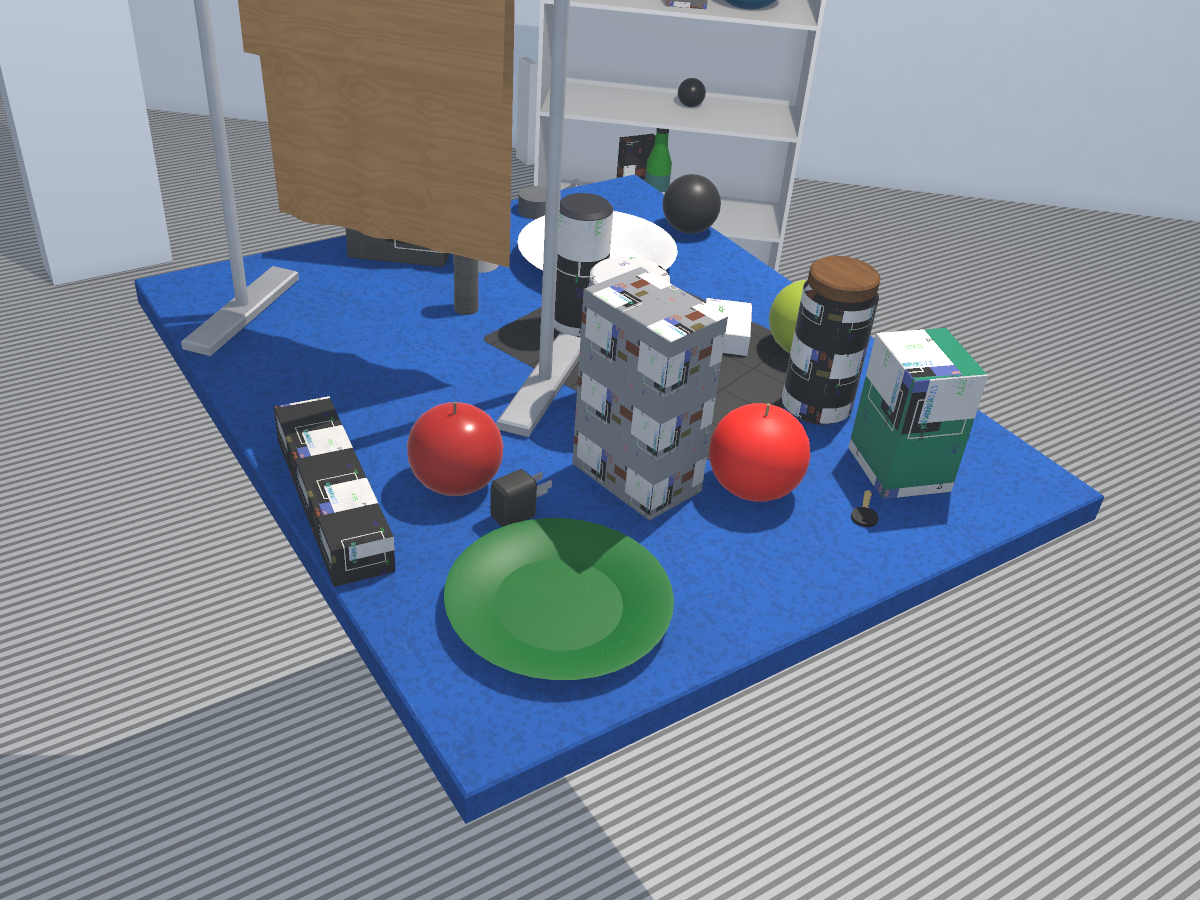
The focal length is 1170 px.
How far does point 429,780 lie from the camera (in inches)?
72.23

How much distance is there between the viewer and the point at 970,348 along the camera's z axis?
9.814 ft

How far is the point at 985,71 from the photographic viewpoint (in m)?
3.502

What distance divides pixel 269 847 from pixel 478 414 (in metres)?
1.075

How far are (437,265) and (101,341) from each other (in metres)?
1.804

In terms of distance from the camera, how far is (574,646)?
2.703 feet

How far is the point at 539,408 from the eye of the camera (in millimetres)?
1037

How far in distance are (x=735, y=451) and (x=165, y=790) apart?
1.265m

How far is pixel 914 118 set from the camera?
142.11 inches

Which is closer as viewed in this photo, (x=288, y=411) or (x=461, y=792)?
(x=461, y=792)

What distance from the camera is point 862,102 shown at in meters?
3.598

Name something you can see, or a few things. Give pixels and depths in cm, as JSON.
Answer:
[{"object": "plate", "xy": [558, 599], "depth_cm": 86.0}, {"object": "jar", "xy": [831, 339], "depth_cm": 100.6}]

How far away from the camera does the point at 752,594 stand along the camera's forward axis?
0.884m

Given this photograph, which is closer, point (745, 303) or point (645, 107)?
point (745, 303)

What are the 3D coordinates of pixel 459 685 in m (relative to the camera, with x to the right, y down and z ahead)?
(-0.095, 0.160, 0.794)

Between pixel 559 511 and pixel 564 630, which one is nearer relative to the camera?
pixel 564 630

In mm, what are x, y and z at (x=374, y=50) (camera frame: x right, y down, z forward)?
(-180, -319, 934)

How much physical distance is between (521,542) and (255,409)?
29.6 centimetres
